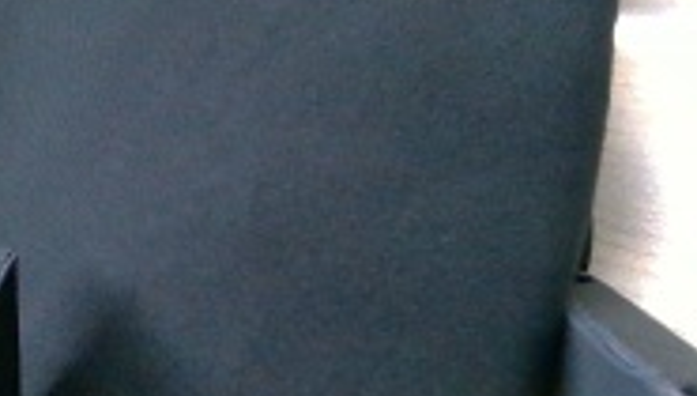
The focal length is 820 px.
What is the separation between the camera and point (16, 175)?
0.444ft

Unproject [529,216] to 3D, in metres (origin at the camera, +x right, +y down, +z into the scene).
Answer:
(0.018, 0.002, 0.092)

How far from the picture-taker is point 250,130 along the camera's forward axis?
105 mm

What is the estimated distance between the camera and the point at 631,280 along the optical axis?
0.342ft

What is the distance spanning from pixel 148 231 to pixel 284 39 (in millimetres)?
31

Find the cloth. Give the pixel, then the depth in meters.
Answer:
(182,92), 0.118 meters

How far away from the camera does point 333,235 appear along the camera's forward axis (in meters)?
0.095

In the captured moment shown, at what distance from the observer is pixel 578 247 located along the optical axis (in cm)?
9.1

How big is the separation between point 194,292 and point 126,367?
0.044 feet

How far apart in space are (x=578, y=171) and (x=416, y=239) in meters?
0.018

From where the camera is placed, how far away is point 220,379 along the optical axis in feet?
0.307

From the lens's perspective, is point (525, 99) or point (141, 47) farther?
point (141, 47)

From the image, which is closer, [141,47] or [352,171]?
[352,171]

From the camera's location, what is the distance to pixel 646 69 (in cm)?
12.8

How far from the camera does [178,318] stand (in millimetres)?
98

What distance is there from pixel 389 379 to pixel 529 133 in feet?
0.099

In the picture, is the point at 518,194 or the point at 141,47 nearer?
the point at 518,194

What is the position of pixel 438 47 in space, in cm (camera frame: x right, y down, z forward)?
(1.0, -1.7, 10.0)
